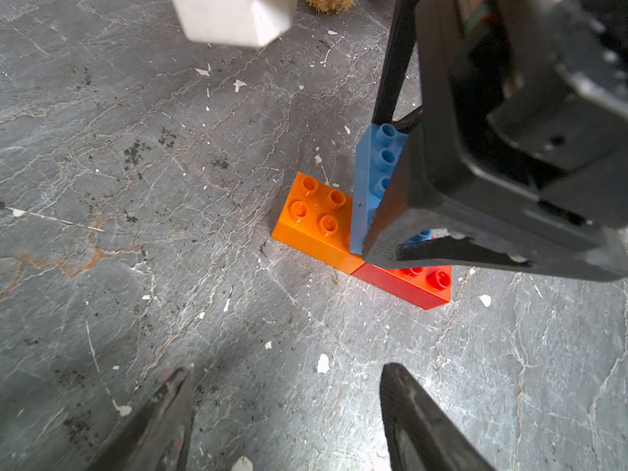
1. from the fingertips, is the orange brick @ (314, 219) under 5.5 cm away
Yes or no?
no
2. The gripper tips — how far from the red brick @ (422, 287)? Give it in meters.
0.094
